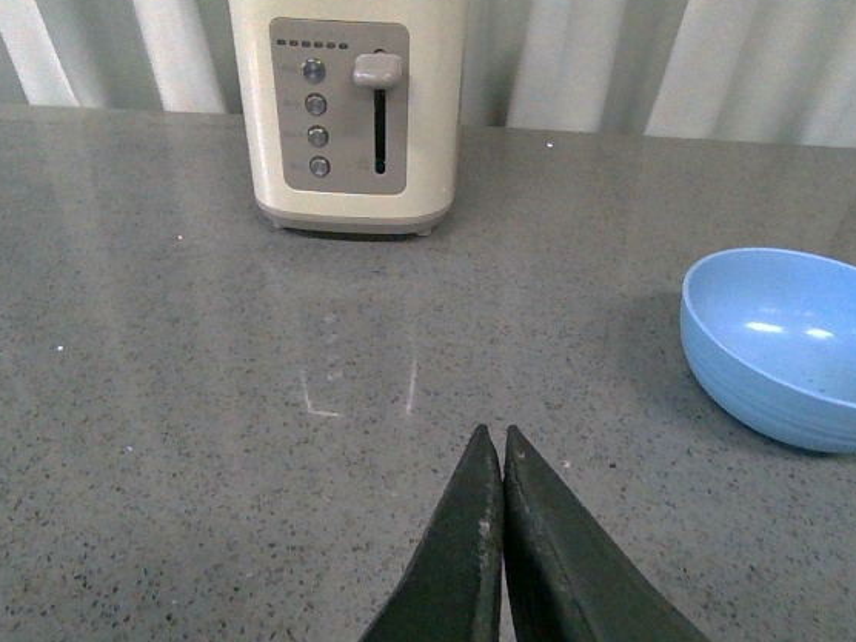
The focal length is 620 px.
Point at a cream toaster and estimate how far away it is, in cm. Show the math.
Pixel: (348, 85)
Endpoints: (240, 87), (459, 87)
Span in pixels = 459 - 240 = 219 px
Actual span ~ 14.1 cm
Depth = focal length * actual span / span in pixels = 620 * 14.1 / 219 = 39.9 cm
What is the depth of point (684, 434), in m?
0.306
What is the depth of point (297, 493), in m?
0.268
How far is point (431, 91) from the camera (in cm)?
38.1
